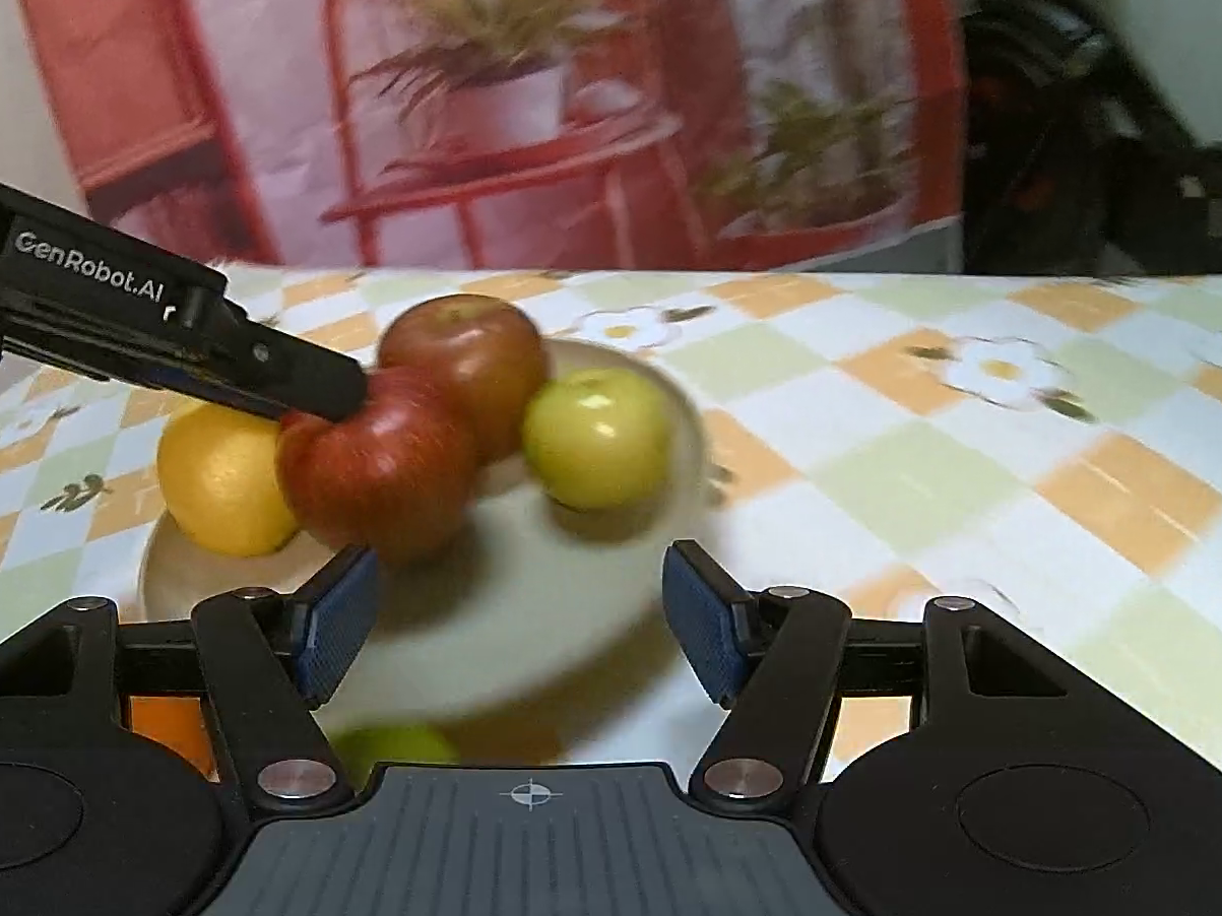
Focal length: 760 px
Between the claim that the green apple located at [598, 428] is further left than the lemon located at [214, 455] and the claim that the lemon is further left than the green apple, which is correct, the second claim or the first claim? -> the second claim
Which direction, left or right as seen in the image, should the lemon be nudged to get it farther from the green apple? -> left
